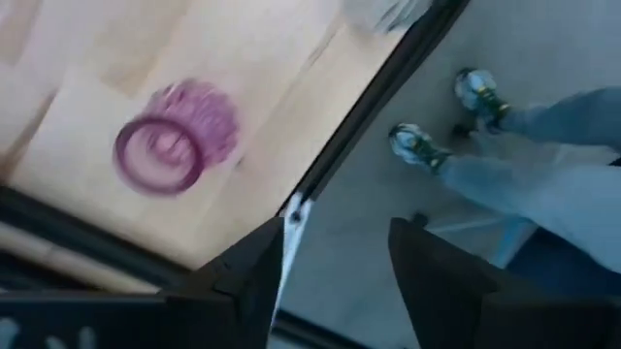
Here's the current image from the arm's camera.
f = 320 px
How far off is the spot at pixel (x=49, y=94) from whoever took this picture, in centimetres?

Depth: 22.0 centimetres.

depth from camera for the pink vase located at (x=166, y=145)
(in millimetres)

About 140 millimetres from the camera.

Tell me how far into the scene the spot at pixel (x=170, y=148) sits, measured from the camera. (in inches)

Its depth is about 5.5 inches.

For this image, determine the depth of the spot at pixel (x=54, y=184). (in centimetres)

Looks like 24.0 centimetres.

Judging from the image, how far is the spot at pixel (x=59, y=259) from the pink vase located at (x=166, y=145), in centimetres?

approx 19.7 centimetres

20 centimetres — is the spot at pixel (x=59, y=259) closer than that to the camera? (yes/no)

no

